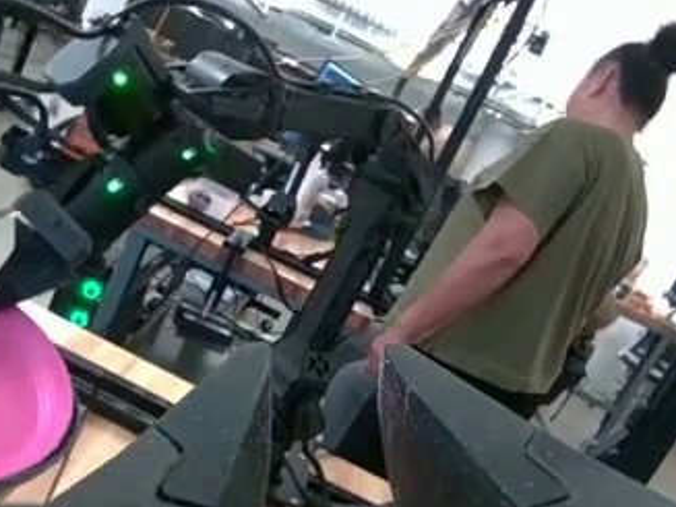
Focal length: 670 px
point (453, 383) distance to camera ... 0.09m
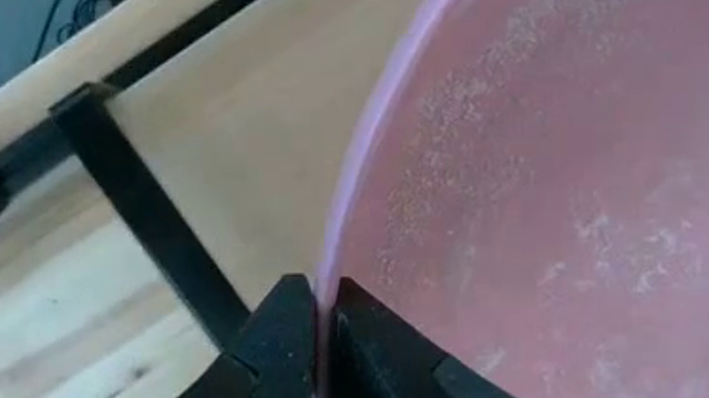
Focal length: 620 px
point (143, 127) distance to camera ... 0.14m
